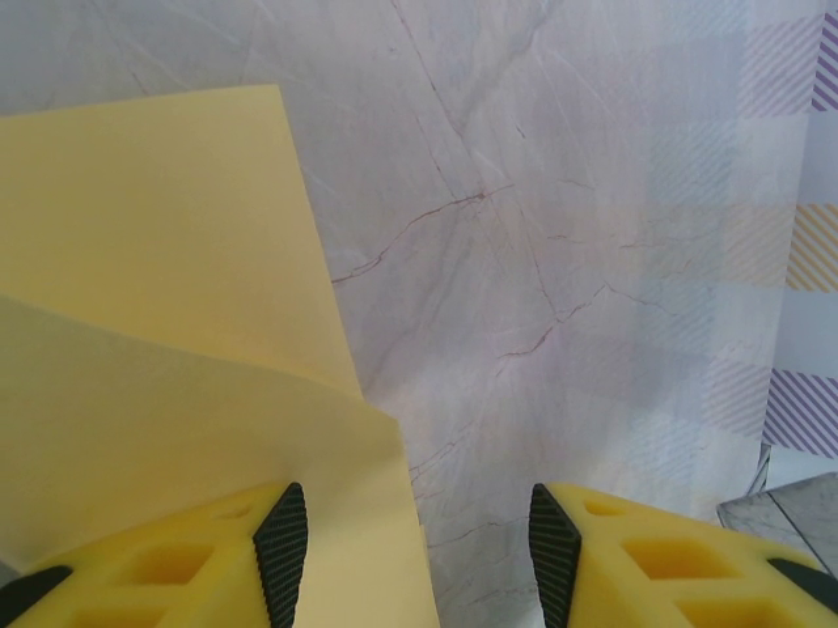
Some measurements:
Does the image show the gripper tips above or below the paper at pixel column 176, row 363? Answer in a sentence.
In the image, the gripper tips are below the paper at pixel column 176, row 363.
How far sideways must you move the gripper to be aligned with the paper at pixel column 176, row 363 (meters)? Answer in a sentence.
The lateral offset of the paper at pixel column 176, row 363 from the gripper fingertips is 0.037 m to the left.
